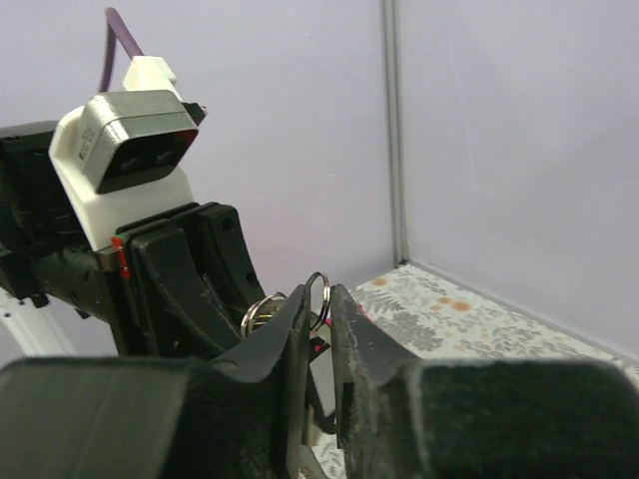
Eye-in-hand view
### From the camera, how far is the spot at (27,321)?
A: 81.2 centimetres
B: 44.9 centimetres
B: 44.9 centimetres

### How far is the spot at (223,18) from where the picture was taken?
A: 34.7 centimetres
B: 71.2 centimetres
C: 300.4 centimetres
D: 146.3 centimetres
B: 71.2 centimetres

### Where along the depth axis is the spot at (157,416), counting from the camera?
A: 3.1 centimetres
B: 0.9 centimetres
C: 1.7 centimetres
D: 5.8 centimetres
A: 3.1 centimetres

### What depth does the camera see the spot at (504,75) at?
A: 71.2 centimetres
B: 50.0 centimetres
A: 71.2 centimetres

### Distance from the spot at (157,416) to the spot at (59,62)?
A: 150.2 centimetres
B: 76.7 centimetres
B: 76.7 centimetres

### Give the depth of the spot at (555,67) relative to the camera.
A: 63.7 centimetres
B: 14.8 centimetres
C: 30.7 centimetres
A: 63.7 centimetres

